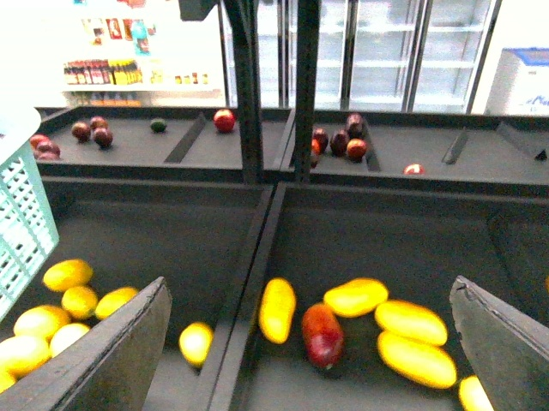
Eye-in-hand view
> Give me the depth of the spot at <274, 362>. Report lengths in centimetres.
55.5 cm
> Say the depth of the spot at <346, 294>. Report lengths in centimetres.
63.0 cm
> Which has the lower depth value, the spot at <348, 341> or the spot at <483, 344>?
the spot at <483, 344>
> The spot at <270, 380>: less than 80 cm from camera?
yes
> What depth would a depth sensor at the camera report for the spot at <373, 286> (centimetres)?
64.4 cm
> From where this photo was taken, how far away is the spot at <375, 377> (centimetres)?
53.2 cm
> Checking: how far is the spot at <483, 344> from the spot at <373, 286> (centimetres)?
58.5 cm
